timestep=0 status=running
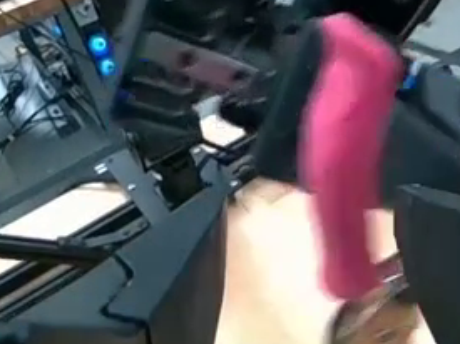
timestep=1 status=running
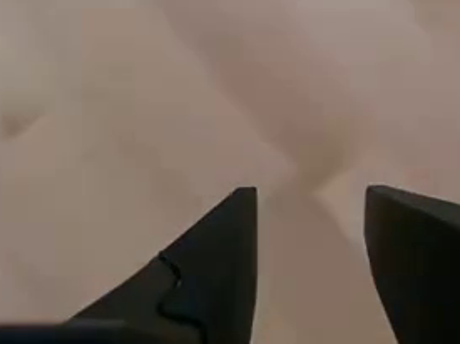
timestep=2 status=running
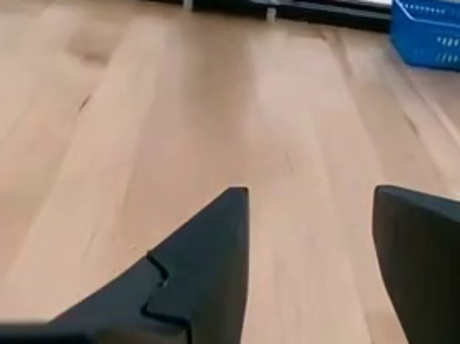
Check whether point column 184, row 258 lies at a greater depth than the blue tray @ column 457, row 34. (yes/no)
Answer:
No.
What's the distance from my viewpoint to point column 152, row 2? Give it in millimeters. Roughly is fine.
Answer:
683 millimetres.
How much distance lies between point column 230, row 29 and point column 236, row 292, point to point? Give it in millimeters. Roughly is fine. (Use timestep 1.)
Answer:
195 millimetres.
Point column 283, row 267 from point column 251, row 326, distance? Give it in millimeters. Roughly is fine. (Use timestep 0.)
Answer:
79 millimetres.
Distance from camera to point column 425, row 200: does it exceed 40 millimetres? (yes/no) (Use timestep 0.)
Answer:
Yes.
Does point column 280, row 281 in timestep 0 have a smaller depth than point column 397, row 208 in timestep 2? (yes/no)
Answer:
No.
